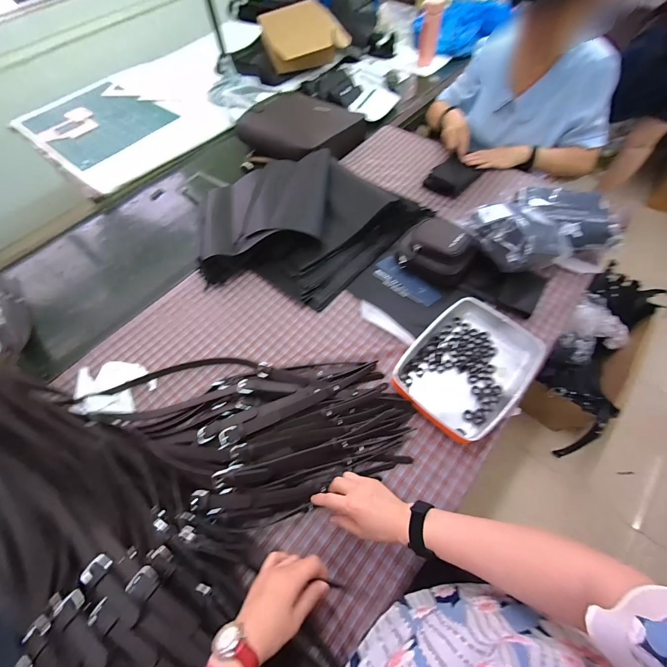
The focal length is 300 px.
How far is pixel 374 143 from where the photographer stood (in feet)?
3.385

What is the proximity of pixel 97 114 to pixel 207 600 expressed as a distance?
1.715 metres

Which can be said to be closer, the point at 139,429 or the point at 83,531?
the point at 83,531

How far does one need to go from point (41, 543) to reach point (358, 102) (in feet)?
4.843

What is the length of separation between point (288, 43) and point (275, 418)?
58.53 inches

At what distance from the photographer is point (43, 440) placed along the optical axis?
54.0 cm

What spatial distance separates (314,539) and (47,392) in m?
0.612

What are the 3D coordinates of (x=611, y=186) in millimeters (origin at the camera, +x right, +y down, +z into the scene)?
(1319, -698, 1443)

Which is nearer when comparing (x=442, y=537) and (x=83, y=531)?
(x=442, y=537)

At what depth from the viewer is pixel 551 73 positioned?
2.764ft

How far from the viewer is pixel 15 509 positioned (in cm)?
51.9

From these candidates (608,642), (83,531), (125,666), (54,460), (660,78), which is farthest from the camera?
(660,78)

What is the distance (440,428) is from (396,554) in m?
0.216

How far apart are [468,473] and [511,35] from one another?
3.763 ft

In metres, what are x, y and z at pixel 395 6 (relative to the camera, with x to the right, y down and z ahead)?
(0.277, -1.471, 1.368)

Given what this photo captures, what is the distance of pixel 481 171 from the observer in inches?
36.31

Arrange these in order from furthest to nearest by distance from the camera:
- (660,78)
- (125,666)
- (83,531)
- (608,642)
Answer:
(660,78) > (83,531) > (125,666) > (608,642)

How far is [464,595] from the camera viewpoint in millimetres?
366

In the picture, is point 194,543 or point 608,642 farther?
point 194,543

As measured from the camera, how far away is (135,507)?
0.490m

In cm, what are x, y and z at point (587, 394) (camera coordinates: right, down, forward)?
(87.2, 20.8, 104.4)

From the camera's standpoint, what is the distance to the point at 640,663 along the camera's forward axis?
209mm

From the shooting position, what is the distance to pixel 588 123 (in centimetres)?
85.1
